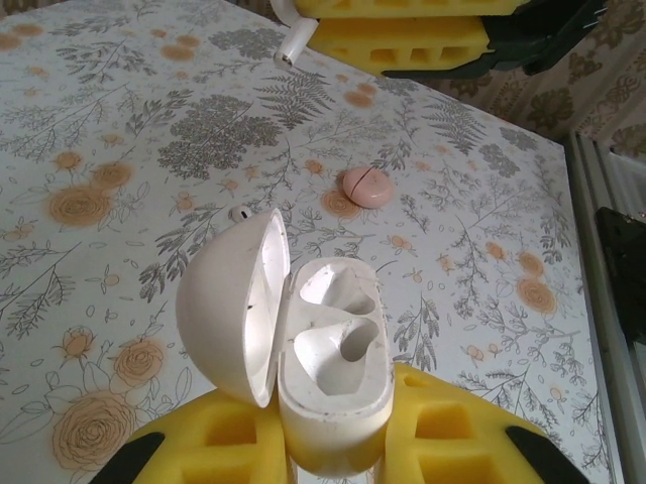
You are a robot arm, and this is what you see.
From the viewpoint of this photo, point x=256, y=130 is 0.427 m away.
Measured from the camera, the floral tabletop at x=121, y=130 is 0.373 m away.
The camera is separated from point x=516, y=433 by 0.060 m.
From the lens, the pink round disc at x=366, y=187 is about 0.379 m away.
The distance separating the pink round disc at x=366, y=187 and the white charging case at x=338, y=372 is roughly 0.319 m.
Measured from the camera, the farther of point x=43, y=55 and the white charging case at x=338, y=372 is point x=43, y=55.
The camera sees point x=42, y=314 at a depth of 0.243 m.
